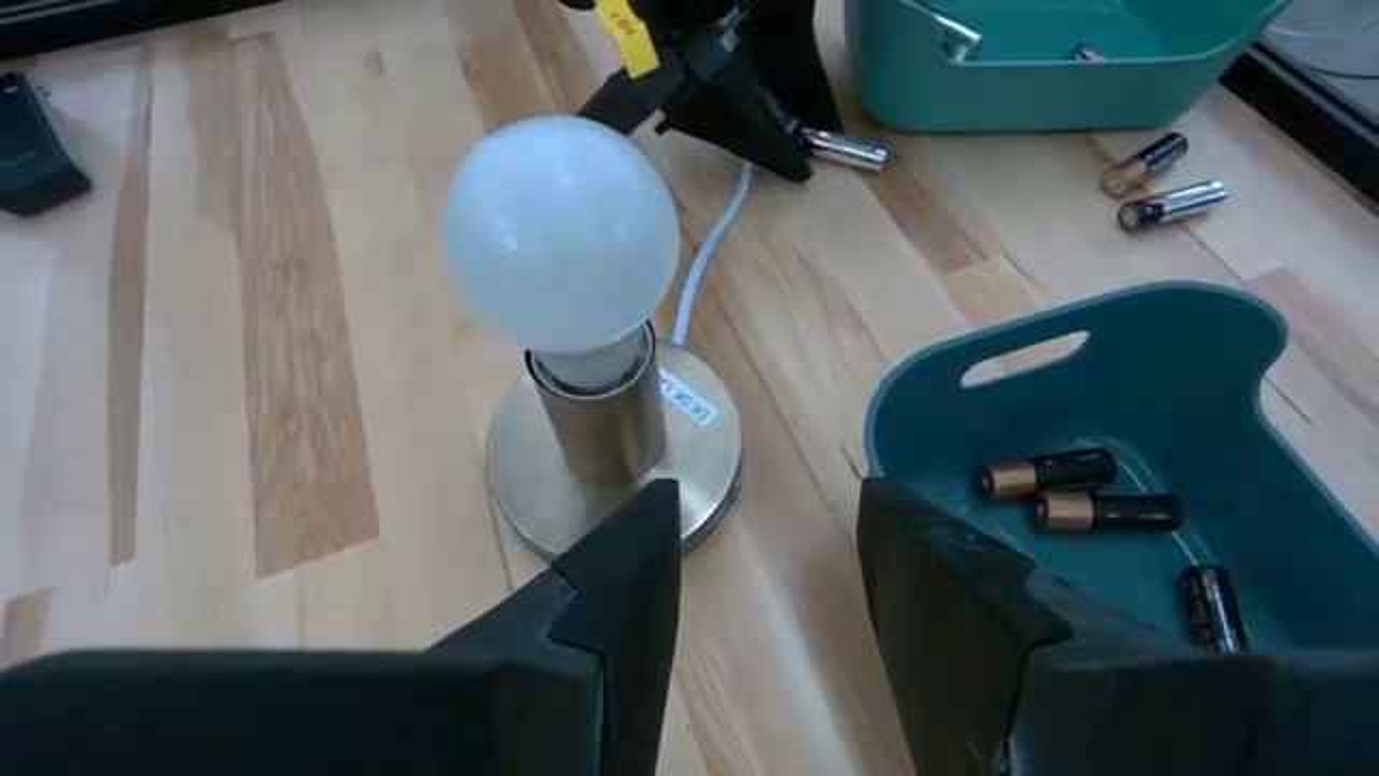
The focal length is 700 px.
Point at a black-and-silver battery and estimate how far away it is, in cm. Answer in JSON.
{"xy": [1151, 212], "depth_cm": 32.9}
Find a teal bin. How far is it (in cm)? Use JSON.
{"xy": [1136, 76], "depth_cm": 33.9}
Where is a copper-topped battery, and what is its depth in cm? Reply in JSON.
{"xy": [1080, 470], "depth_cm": 25.7}
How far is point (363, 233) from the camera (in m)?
0.351
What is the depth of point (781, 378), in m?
0.299
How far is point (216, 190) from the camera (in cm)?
37.1
